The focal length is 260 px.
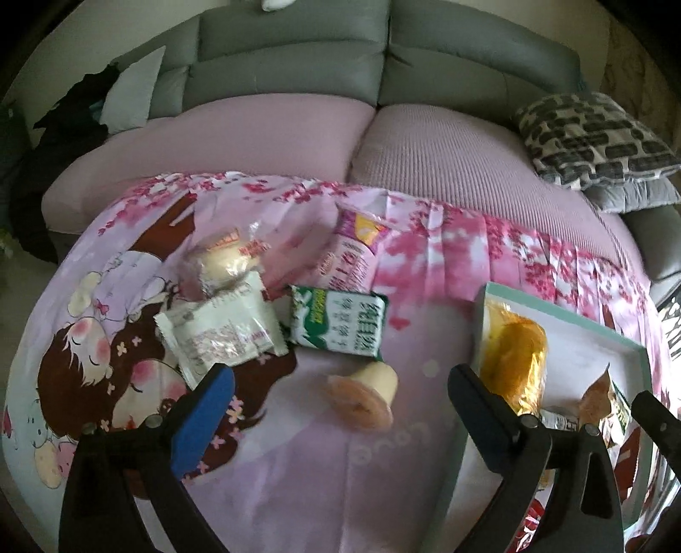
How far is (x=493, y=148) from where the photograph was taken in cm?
41.3

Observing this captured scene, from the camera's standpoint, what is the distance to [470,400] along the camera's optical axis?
0.285 feet

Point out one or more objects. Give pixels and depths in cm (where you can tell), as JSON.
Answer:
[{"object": "grey sofa", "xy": [297, 55]}, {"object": "green-rimmed tray", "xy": [566, 317]}, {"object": "small pudding cup", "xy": [370, 395], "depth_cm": 14.0}, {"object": "yellow-wrapped cake", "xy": [515, 362], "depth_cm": 13.9}, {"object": "green-and-white packet", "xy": [338, 320], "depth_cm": 17.3}, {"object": "cartoon-print pink cloth", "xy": [297, 468], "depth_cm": 14.4}]

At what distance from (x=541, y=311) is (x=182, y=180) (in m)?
0.502

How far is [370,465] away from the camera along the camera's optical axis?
146 mm

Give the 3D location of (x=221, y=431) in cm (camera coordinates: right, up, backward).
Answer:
(-8.4, -9.9, -15.4)

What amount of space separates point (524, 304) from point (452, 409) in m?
0.118

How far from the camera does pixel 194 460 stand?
0.063 metres

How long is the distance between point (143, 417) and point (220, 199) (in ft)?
0.852

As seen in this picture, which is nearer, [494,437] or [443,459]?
[494,437]

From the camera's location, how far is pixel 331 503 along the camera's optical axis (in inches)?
5.10

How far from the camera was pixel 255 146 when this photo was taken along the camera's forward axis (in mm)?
413

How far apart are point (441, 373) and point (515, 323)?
69 mm

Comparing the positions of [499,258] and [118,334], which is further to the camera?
[499,258]

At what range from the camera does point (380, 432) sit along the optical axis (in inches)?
6.24

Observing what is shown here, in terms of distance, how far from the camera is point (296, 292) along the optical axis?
0.175m

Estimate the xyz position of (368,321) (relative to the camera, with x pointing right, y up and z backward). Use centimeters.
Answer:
(1.9, -1.9, -17.1)

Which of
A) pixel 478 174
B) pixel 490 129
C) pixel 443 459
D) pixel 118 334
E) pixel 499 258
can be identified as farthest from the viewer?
pixel 490 129
